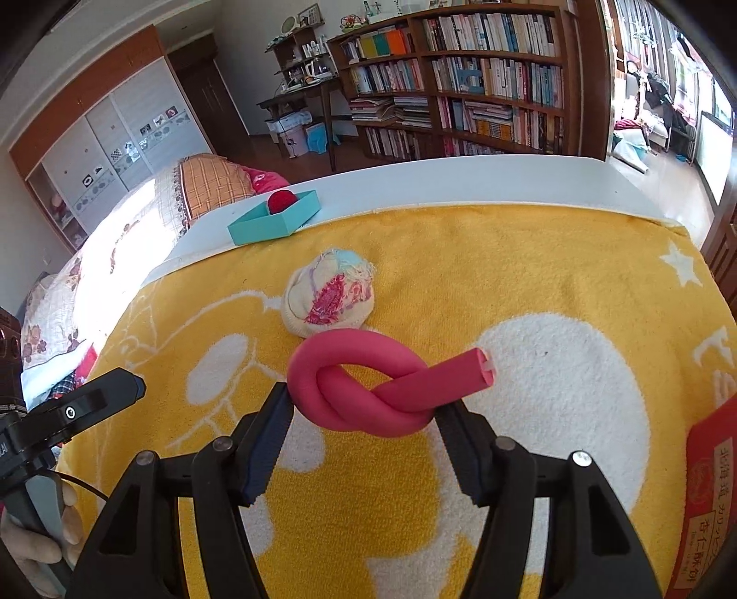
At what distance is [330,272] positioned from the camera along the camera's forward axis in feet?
0.568

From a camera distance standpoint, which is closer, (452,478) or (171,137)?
(452,478)

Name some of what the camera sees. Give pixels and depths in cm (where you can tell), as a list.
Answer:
- red printed box (710, 498)
- white table (461, 180): 30.8 cm
- knotted pink foam tube (383, 383)
- towel (507, 277): 18.9 cm

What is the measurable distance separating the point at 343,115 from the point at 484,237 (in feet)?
8.268

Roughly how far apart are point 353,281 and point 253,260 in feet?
0.575

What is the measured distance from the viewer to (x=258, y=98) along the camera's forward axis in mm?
2967

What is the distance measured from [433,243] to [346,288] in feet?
0.346

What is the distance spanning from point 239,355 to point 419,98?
5.810 ft

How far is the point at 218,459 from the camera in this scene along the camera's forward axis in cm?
6.7

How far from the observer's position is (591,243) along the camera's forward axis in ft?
0.597

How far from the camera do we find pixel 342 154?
2282 mm

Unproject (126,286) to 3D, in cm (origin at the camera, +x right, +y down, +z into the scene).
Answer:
(-98.9, -11.8, 88.0)

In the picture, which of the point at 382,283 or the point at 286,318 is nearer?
the point at 286,318

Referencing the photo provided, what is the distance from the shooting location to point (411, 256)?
0.230 metres

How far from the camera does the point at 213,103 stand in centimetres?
344.9

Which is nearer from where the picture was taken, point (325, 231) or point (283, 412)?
point (283, 412)

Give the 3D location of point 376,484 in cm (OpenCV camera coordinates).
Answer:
(0.7, 8.8, 12.7)

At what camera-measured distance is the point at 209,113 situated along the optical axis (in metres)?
3.492
